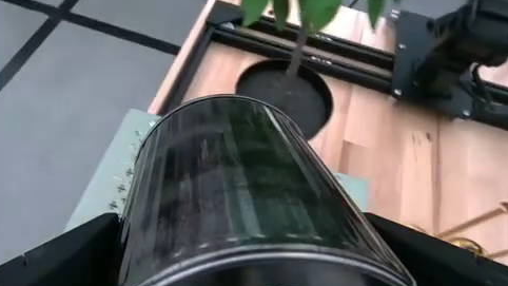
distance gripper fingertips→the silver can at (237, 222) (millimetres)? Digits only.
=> 39
